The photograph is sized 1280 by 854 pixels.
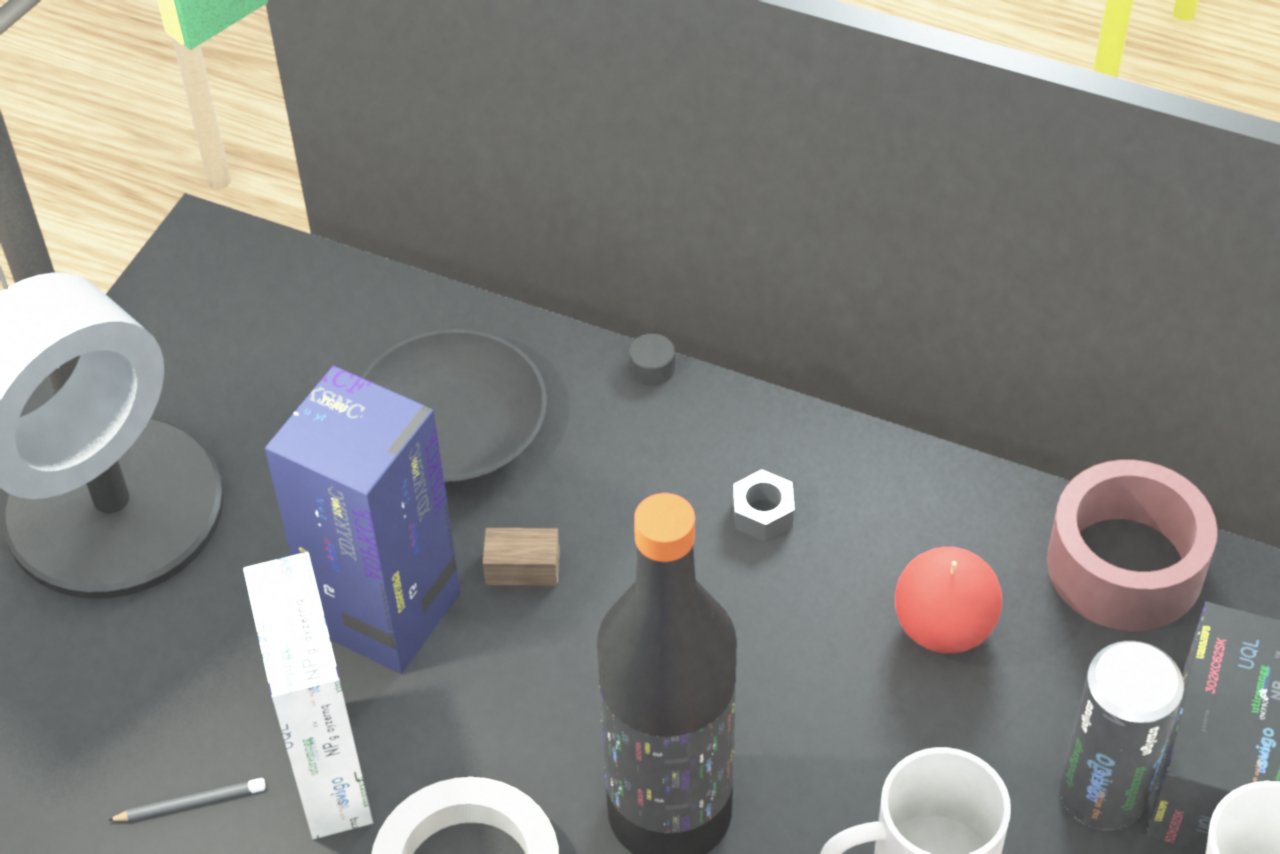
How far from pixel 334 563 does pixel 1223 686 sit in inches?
21.07

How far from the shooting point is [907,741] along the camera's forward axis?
1381mm

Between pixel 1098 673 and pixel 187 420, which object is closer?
pixel 1098 673

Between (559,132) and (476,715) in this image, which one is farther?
(559,132)

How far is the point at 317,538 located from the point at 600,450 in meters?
0.256

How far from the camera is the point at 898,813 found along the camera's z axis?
4.356 ft

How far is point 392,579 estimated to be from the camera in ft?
4.418

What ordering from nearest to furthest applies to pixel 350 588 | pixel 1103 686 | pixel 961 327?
1. pixel 1103 686
2. pixel 350 588
3. pixel 961 327

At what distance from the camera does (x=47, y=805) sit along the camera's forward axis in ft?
4.479

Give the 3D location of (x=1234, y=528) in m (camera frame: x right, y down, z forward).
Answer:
(0.458, 0.078, 1.719)

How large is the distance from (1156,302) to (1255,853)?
440 millimetres

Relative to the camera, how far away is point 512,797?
133.5 cm

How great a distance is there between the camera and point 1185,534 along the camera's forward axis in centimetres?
144.7

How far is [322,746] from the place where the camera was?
1.271 meters

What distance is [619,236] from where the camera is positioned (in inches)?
69.55

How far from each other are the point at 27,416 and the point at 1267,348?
84.7cm

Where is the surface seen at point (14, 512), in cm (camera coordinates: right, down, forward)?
(-41.7, 5.7, 148.7)

